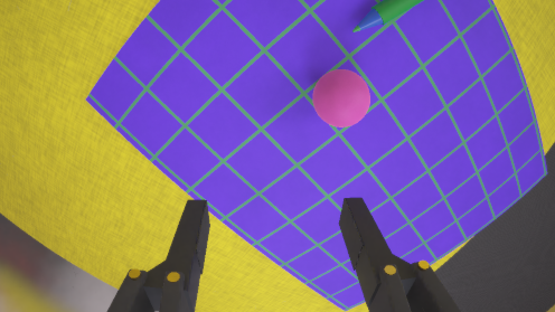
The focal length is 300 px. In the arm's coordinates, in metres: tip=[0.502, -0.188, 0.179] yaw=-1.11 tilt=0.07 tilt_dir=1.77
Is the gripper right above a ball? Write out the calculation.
Ball: at (341, 97)
Going straight down, the gripper lands at: (276, 132)
Error right in the image ≈ 0.040 m
Error up in the image ≈ 0.043 m
Image right, in the arm's axes = (cos(yaw), sin(yaw)) = (cos(-1.11), sin(-1.11)) = (0.445, -0.896)
Image up, in the arm's axes = (-sin(yaw), cos(yaw)) = (0.896, 0.445)
Move = error right × image right + error up × image up = 0.040 × (0.445, -0.896) + 0.043 × (0.896, 0.445) = (0.056, -0.017) m
Goal = tip + move = (0.502, -0.188) + (0.056, -0.017) = (0.558, -0.205) m
Distance to move = √(0.056² + (-0.017)²) = 0.059 m
Lined up (within 0.02 m)? 0.059 ≥ 0.02, so no
